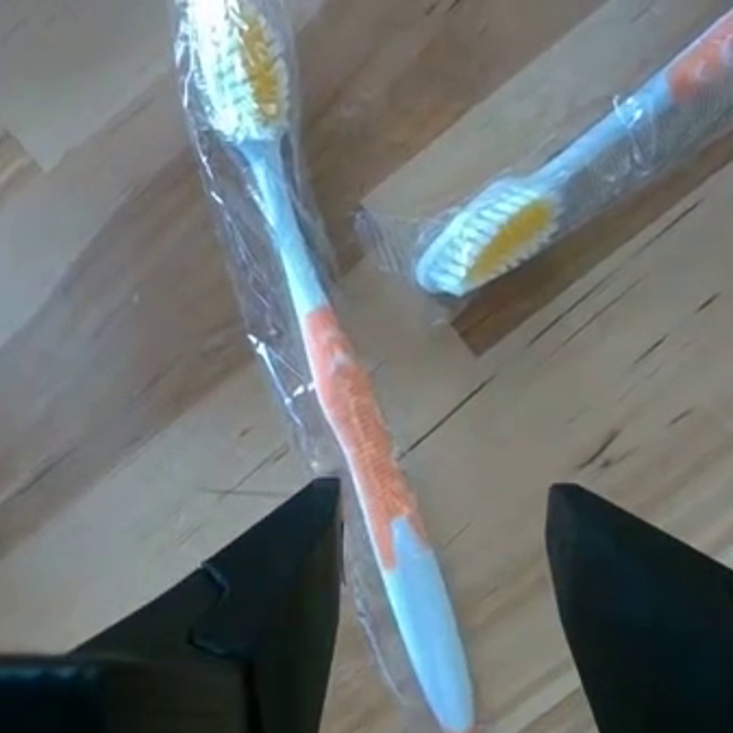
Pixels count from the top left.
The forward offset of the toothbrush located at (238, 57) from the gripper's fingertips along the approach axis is 4.7 cm.
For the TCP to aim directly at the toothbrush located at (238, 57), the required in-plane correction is 3.6 cm left and 7.0 cm up.
